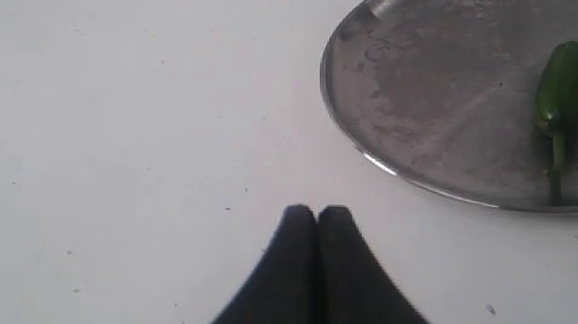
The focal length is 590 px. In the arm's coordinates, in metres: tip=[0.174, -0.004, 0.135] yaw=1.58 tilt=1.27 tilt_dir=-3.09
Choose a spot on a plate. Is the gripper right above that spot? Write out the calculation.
Plate: pixel (431, 93)
Where the gripper would land: below the image
Offset right in the image: about 0.056 m
Offset up in the image: about 0.218 m
Image right, in the arm's axes = (cos(yaw), sin(yaw)) = (cos(1.58), sin(1.58)) = (-0.009, 1.000)
Image up, in the arm's axes = (-sin(yaw), cos(yaw)) = (-1.000, -0.009)
Move = offset right * image right + offset up * image up = 0.056 * (-0.009, 1.000) + 0.218 * (-1.000, -0.009) = (-0.219, 0.054) m
Goal = tip + move = (0.174, -0.004) + (-0.219, 0.054) = (-0.045, 0.050) m
Distance to move = sqrt((-0.219)^2 + 0.054^2) = 0.226 m
Lined up (within 0.02 m)? 0.226 >= 0.02, so no
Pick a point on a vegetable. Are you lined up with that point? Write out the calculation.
Vegetable: pixel (562, 93)
Where the gripper would land: below the image
Offset right in the image: about 0.119 m
Offset up in the image: about 0.176 m
Image right, in the arm's axes = (cos(yaw), sin(yaw)) = (cos(1.58), sin(1.58)) = (-0.009, 1.000)
Image up, in the arm's axes = (-sin(yaw), cos(yaw)) = (-1.000, -0.009)
Move = offset right * image right + offset up * image up = 0.119 * (-0.009, 1.000) + 0.176 * (-1.000, -0.009) = (-0.177, 0.117) m
Goal = tip + move = (0.174, -0.004) + (-0.177, 0.117) = (-0.003, 0.113) m
Distance to move = sqrt((-0.177)^2 + 0.117^2) = 0.212 m
Lined up (within 0.02 m)? 0.212 >= 0.02, so no
